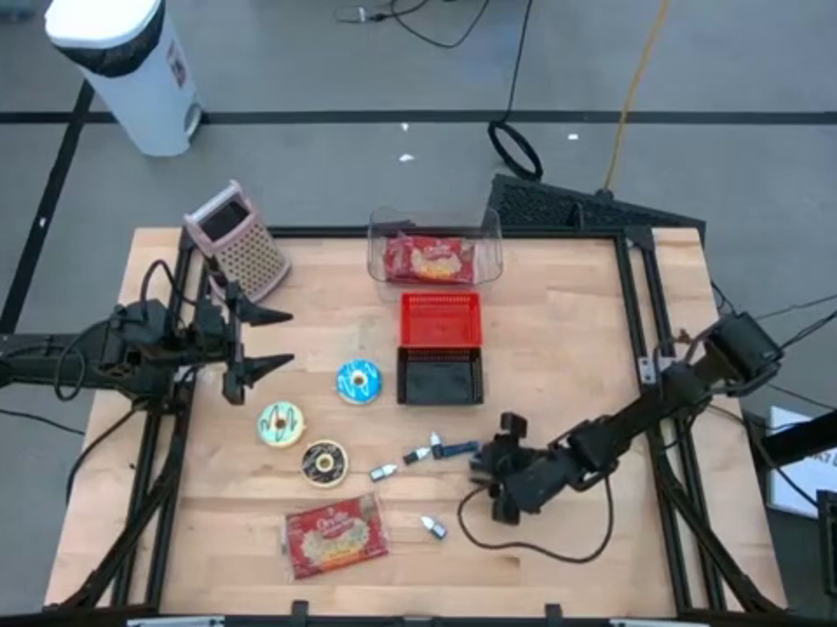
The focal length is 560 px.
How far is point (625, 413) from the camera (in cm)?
74.5
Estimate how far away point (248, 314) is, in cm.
83.0
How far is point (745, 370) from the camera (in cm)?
66.2
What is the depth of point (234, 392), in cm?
75.6
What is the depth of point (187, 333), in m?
0.79
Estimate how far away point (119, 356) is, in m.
0.78
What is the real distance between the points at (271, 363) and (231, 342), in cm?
6.6
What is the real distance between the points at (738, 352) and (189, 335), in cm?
71.9
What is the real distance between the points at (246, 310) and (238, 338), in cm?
4.3
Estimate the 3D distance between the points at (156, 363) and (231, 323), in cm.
11.7
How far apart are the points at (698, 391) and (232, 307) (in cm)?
64.6
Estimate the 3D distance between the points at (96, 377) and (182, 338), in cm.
21.6
